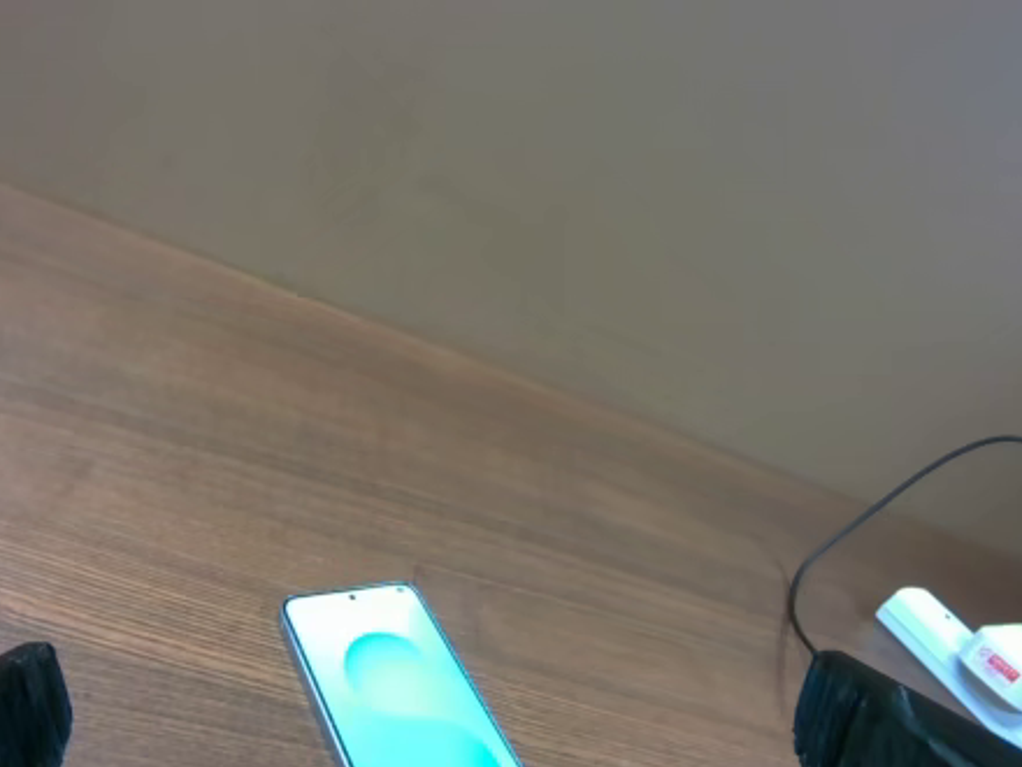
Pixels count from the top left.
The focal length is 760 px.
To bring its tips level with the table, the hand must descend 0.18 m.
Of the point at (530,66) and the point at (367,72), the point at (530,66) is higher.
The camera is 0.25 m above the table.
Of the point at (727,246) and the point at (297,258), the point at (297,258) is lower.
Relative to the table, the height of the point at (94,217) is 0.00 m.
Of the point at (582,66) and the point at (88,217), the point at (582,66) is higher.
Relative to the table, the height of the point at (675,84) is 0.25 m.
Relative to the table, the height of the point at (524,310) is 0.05 m.
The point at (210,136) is 0.09 m above the table.
